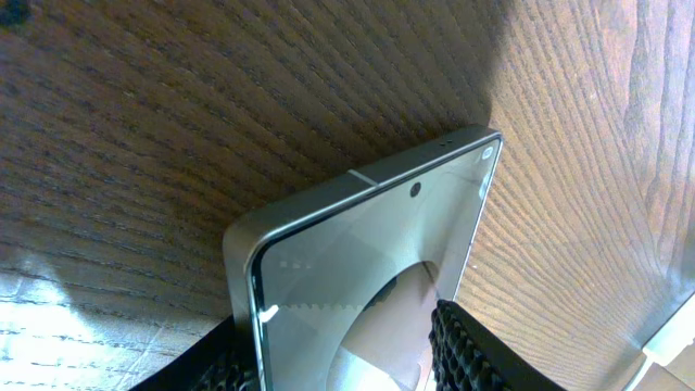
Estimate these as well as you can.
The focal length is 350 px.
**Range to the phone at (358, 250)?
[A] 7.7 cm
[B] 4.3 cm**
A

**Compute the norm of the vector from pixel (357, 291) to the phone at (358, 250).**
1.3 cm

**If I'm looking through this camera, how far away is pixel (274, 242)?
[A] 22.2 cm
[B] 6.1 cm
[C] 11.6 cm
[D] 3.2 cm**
B

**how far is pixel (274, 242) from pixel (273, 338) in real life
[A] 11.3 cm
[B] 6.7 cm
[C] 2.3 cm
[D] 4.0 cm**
C

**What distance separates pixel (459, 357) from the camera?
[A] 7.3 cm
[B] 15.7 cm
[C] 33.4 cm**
A

